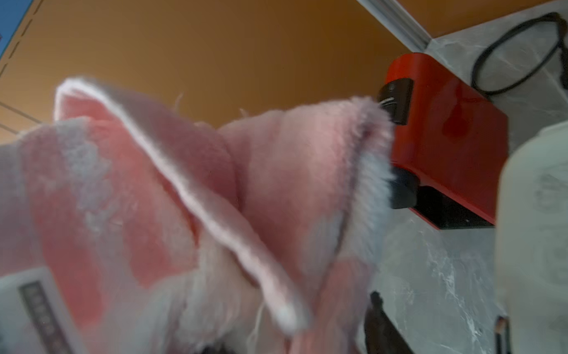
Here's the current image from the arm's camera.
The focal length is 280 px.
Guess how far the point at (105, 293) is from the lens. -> Roughly 0.070m.
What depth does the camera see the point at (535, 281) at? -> I'd say 0.129m.
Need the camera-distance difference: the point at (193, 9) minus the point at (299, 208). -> Looks like 0.506m.
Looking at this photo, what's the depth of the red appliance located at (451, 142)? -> Depth: 0.363m.
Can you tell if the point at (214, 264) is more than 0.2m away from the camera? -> No.
